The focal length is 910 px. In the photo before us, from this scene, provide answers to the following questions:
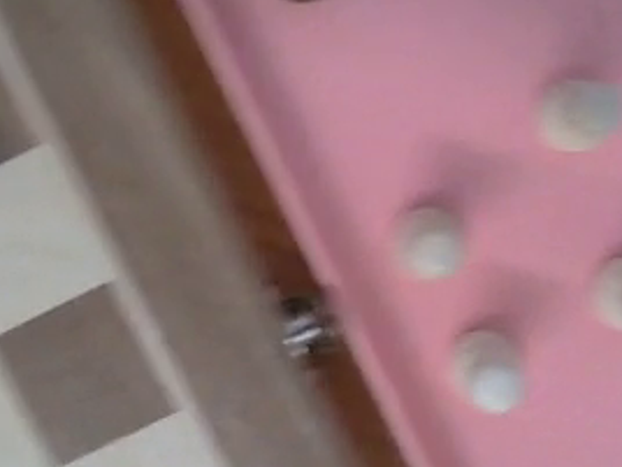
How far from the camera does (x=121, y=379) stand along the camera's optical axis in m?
0.19

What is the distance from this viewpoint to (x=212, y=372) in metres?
0.19

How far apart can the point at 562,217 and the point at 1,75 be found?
0.406 feet

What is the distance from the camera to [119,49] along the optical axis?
0.623 ft

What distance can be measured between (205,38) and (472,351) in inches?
3.48

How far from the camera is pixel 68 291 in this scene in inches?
7.55

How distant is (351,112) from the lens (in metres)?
0.21

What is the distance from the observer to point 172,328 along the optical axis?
19.1 cm

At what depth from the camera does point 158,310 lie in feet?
0.63

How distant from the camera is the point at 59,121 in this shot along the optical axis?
0.624ft

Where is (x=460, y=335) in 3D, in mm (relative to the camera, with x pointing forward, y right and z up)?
(207, 35, -24)

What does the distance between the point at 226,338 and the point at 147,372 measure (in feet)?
0.06

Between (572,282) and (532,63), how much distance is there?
0.05 metres

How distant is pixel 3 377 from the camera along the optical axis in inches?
7.61

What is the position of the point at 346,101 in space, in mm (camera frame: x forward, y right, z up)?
(207, 8, 29)

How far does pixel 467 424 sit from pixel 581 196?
59 mm

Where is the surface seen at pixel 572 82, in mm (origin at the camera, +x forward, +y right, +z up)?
(195, 56, 32)
